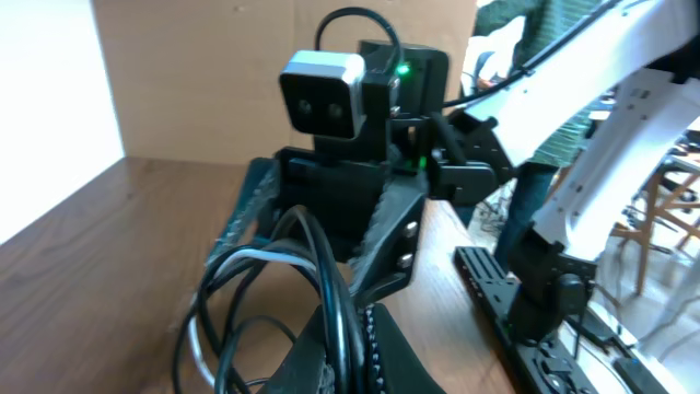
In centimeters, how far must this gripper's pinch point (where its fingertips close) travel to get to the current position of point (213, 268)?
9.7

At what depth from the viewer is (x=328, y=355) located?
7.3cm

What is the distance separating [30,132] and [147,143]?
0.28 m

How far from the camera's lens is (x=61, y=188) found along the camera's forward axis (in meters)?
0.67

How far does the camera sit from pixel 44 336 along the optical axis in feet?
1.35

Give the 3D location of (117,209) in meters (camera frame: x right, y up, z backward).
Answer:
(-0.448, -0.023, -0.673)

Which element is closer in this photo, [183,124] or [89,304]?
[89,304]

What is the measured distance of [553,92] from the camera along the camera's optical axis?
0.935 ft

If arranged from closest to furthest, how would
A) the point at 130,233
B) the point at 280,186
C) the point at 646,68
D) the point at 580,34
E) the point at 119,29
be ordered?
the point at 280,186 < the point at 580,34 < the point at 646,68 < the point at 130,233 < the point at 119,29

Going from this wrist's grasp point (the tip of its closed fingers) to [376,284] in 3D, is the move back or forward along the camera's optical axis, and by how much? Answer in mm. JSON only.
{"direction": "forward", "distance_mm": 90}

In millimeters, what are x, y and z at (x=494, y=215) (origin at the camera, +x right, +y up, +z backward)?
(985, -123, -2459)

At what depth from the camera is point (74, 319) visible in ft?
1.44

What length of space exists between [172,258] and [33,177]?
0.965 ft

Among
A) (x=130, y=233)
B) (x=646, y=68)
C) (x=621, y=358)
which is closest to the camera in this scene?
(x=646, y=68)

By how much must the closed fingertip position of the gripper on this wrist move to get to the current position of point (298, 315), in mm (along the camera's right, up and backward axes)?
(-74, -128, -390)

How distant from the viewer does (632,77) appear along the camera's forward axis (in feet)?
1.10

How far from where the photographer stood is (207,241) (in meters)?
0.61

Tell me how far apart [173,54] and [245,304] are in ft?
1.96

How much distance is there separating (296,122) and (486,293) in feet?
1.45

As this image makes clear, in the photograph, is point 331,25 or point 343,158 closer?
point 343,158

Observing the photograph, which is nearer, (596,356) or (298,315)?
(298,315)

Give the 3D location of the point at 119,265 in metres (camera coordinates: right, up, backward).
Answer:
(-0.352, -0.103, -0.533)

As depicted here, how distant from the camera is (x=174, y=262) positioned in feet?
1.82

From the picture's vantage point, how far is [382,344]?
0.234ft

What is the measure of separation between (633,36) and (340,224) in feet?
0.90

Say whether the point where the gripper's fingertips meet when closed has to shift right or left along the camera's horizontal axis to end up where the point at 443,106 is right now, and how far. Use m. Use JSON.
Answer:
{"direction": "right", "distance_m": 0.073}

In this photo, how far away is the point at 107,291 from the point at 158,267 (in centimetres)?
7.2
